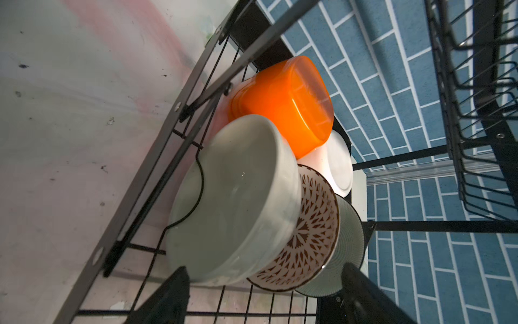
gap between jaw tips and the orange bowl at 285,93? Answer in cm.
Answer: 13.8
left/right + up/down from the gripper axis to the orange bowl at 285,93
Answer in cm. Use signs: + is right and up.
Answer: [2.0, 7.0]
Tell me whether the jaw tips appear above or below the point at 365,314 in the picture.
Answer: above
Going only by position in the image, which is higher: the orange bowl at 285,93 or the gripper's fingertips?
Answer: the orange bowl at 285,93
